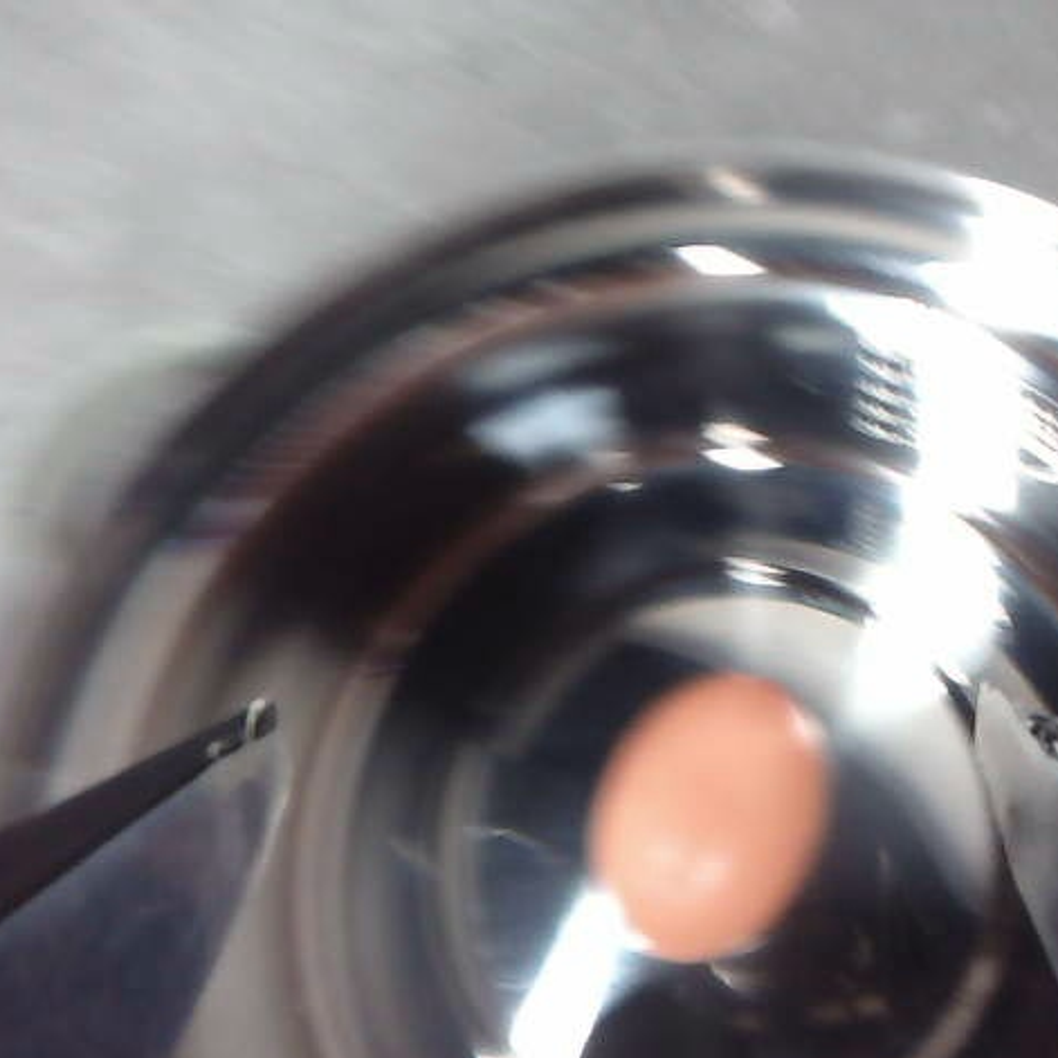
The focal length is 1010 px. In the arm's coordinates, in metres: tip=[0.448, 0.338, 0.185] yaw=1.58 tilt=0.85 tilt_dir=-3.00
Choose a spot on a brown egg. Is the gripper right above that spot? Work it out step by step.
Brown egg: at (710, 798)
Going straight down, the gripper lands at: (689, 834)
Gap right in the image ~ 0.004 m
Gap up in the image ~ 0.006 m
Image right, in the arm's axes = (cos(yaw), sin(yaw)) = (cos(1.58), sin(1.58)) = (-0.009, 1.000)
Image up, in the arm's axes = (-sin(yaw), cos(yaw)) = (-1.000, -0.009)
Move = gap right * image right + gap up * image up = 0.004 * (-0.009, 1.000) + 0.006 * (-1.000, -0.009) = (-0.006, 0.004) m
Target = tip + move = (0.448, 0.338) + (-0.006, 0.004) = (0.442, 0.342) m
Distance to move = sqrt((-0.006)**2 + 0.004**2) = 0.007 m
Lined up (within 0.02 m)? 0.007 < 0.02, so yes
